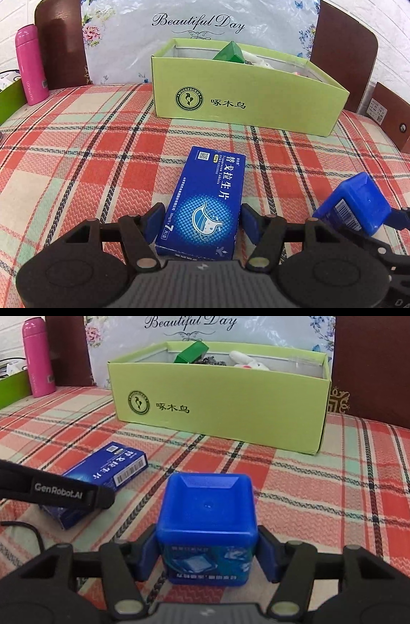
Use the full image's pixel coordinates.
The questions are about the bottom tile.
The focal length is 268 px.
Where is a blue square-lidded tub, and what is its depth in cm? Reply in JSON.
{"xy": [210, 517], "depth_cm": 11.8}
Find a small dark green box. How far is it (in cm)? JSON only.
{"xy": [192, 353], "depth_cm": 31.6}
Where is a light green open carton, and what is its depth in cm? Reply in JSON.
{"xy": [224, 412], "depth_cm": 29.7}
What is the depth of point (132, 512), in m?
0.219
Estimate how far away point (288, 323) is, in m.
0.351
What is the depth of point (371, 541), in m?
0.182
